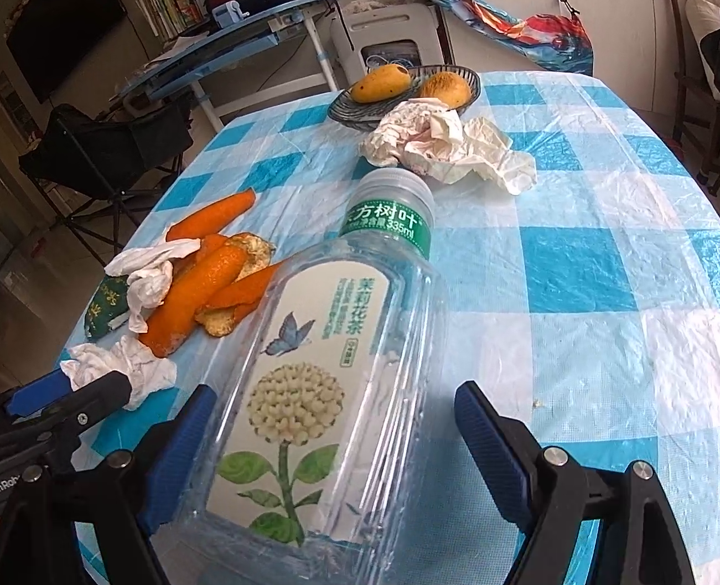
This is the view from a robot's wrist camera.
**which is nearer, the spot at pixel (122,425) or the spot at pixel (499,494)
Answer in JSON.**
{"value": "spot at pixel (499,494)"}

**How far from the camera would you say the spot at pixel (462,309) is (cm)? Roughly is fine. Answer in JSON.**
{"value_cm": 14}

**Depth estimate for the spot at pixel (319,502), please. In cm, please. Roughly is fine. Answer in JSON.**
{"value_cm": 6}

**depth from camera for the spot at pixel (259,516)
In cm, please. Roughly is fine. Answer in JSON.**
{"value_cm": 6}

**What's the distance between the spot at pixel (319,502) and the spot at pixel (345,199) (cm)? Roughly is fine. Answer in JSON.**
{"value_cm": 19}

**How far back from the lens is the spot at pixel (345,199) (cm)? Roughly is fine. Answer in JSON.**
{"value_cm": 22}

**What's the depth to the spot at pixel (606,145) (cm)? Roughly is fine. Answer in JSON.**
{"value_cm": 18}

